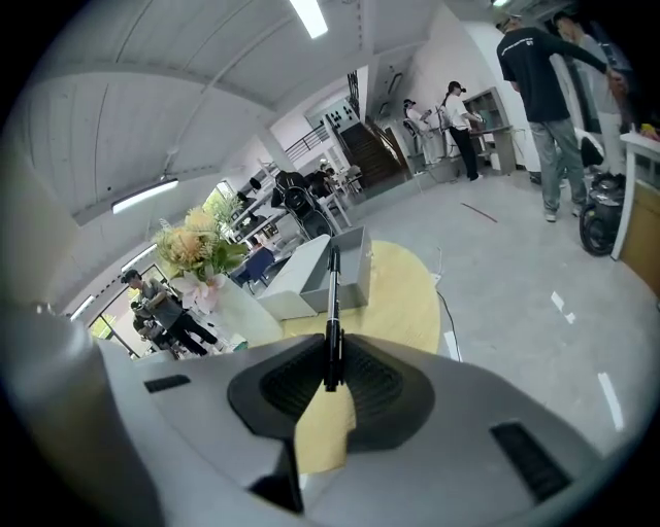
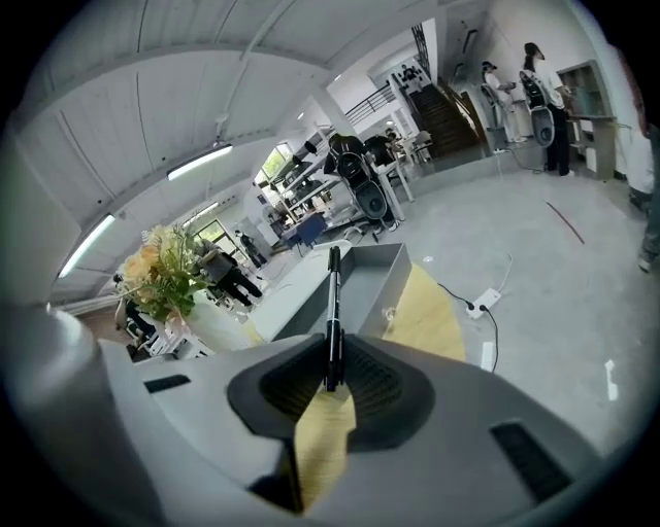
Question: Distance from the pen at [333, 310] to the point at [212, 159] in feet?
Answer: As the crow flies, the point at [212, 159] to the pen at [333, 310] is 13 feet.

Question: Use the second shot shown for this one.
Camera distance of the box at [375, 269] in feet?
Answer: The range from the camera to the box at [375, 269] is 1 foot.

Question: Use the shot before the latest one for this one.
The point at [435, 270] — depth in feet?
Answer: The z-distance from the camera to the point at [435, 270] is 4 feet.

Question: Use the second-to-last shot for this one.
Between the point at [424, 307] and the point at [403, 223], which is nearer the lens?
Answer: In the depth comparison of the point at [403, 223] and the point at [424, 307], the closer one is the point at [424, 307].

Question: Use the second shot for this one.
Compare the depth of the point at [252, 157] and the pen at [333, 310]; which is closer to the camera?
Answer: Of the point at [252, 157] and the pen at [333, 310], the lower depth value goes to the pen at [333, 310].

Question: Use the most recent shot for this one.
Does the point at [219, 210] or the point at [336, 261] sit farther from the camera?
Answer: Comparing the point at [336, 261] and the point at [219, 210], the more distant object is the point at [219, 210].

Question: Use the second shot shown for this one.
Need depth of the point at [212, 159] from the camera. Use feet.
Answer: The camera sees the point at [212, 159] at a depth of 8 feet.

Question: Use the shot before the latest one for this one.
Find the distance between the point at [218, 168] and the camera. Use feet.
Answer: From the lens, the point at [218, 168] is about 9 feet away.

